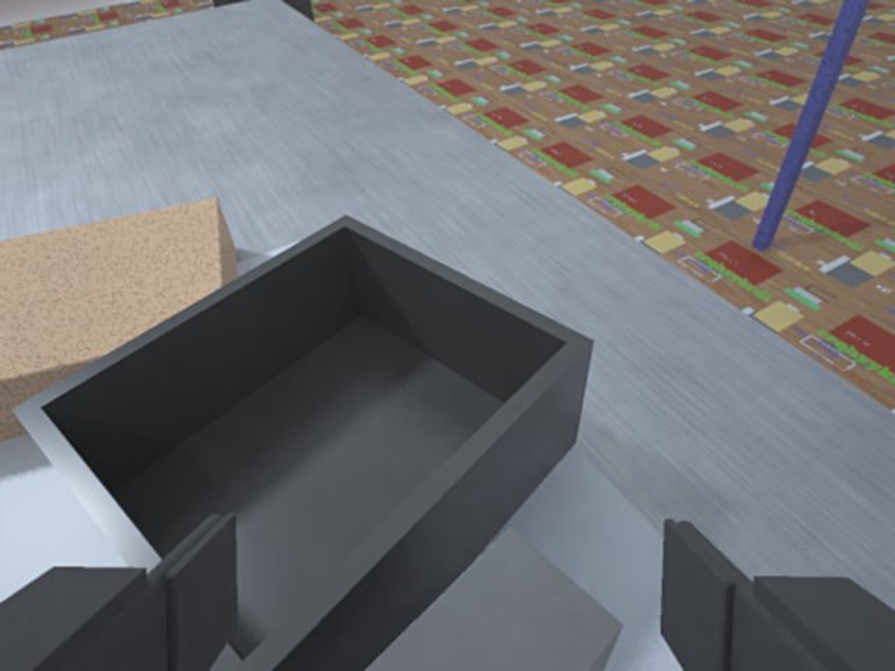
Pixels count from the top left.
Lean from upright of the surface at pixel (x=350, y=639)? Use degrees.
0 deg.
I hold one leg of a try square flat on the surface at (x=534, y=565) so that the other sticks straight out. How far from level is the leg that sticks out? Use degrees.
90 deg.
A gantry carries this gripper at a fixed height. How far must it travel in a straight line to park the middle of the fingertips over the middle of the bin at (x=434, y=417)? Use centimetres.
10.6 cm.
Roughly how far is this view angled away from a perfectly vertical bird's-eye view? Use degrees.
46 deg.
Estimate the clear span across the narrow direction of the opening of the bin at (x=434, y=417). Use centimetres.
12.6 cm.
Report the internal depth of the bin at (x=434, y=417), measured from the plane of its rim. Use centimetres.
5.8 cm.
